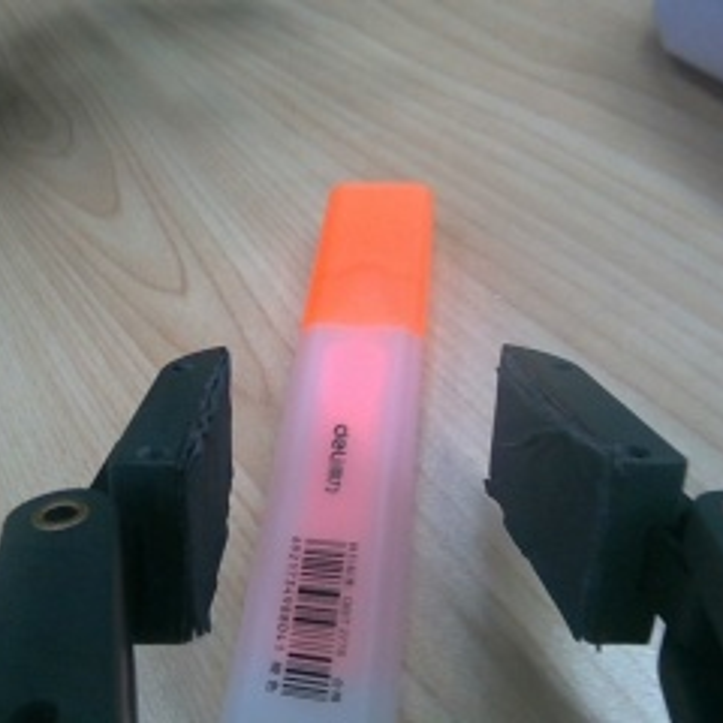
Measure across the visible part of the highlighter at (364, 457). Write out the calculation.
Actual size ≈ 2.4 cm
Endpoints: (278, 449), (416, 462)
Size in the image = sqrt((416 - 278)^2 + (462 - 449)^2) = 139 px
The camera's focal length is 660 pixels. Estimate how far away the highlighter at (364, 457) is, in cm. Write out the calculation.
Distance = focal length * actual size / size in the image = 660 * 2.4 / 139 = 11.4 cm
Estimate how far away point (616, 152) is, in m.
0.161
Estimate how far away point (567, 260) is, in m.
0.145
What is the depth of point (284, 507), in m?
0.108
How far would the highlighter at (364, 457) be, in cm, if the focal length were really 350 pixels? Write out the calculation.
Distance = focal length * actual size / size in the image = 350 * 2.4 / 139 = 6.0 cm
